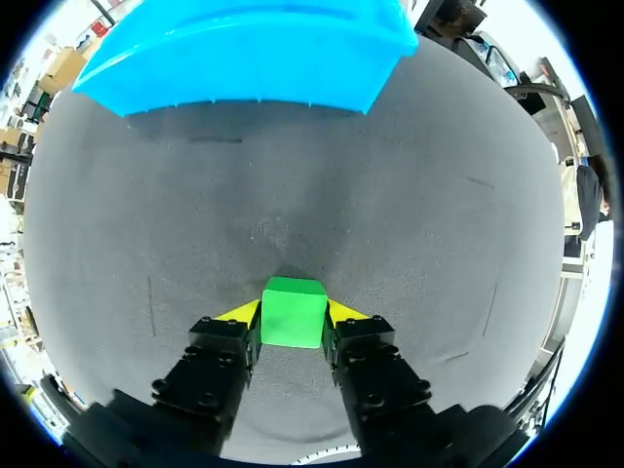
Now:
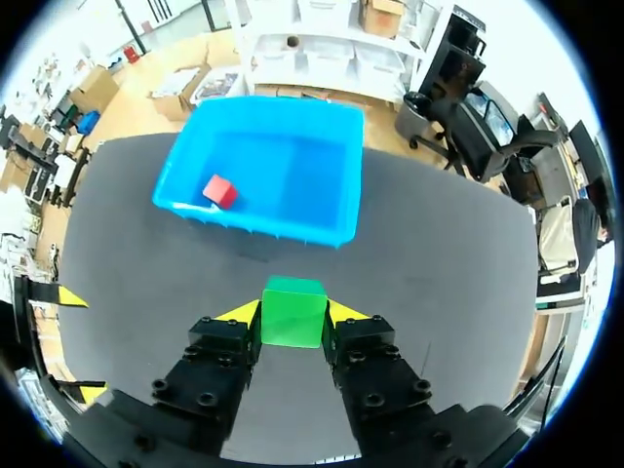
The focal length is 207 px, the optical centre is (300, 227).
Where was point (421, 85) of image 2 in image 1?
[417, 22]
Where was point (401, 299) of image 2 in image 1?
[467, 206]
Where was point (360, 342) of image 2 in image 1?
on the gripper
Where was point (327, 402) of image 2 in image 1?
hidden
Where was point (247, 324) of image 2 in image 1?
on the gripper
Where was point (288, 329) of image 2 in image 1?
moved
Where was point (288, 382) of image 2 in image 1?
[291, 372]
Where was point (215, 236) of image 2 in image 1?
[155, 124]
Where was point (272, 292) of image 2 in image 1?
moved
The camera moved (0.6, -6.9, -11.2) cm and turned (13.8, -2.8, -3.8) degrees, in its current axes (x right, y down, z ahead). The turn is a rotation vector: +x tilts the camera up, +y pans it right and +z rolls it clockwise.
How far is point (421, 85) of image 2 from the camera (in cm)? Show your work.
In image 1: (417, 22)
Lens distortion: too large to triangulate
Estimated depth ~ 91.5 cm
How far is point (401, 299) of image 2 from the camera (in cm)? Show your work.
In image 1: (467, 206)
Lens distortion: too large to triangulate
Estimated depth ~ 22.3 cm
